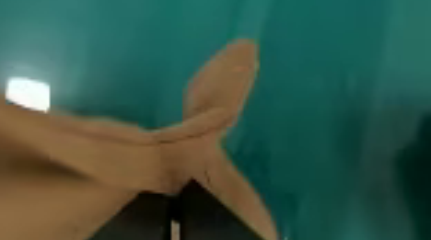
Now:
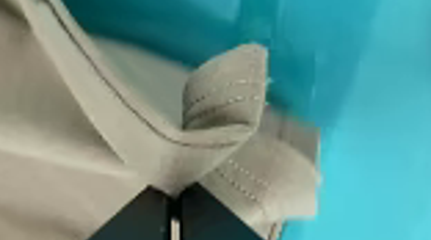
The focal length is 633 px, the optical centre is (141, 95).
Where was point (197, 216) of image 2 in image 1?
on the gripper
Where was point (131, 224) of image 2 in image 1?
on the gripper
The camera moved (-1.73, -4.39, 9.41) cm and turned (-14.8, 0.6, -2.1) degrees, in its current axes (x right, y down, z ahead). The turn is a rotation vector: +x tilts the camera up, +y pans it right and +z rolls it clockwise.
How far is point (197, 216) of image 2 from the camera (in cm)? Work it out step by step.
Match in image 1: it moves with the camera, so can't triangulate
Estimated depth ≈ 13.7 cm
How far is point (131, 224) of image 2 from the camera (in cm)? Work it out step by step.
Match in image 1: it moves with the camera, so can't triangulate
Estimated depth ≈ 13.2 cm
